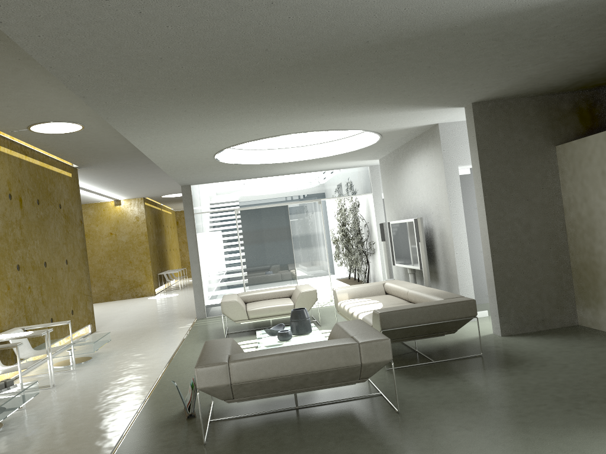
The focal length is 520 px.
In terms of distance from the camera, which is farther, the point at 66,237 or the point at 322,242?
the point at 322,242

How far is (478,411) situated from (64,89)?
513 centimetres

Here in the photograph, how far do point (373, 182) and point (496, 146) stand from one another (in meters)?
5.03

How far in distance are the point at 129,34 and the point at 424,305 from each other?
367cm

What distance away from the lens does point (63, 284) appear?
9000 mm

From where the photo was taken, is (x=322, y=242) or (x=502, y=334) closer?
(x=502, y=334)

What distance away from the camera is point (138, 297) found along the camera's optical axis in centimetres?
1735

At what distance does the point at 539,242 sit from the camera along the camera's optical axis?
6074mm

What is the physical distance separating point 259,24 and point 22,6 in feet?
4.08

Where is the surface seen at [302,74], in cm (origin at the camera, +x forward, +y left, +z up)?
(417, 1, 122)

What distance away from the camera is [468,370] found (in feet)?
15.9

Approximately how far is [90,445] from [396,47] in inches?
150

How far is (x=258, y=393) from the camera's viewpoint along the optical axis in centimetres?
399

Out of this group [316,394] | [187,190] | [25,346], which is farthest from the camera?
[187,190]

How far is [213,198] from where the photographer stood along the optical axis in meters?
10.7

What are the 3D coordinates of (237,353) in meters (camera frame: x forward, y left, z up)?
(4.42, 0.55, -1.06)

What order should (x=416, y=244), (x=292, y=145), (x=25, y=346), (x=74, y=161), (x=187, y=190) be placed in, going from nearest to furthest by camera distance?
(x=25, y=346) < (x=416, y=244) < (x=292, y=145) < (x=74, y=161) < (x=187, y=190)

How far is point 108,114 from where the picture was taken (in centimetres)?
466

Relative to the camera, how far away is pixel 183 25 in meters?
2.99

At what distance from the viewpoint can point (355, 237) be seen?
1138cm

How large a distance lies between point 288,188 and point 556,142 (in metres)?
5.72

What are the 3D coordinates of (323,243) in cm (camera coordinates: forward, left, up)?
(1083, -42, -35)

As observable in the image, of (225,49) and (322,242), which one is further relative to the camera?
(322,242)
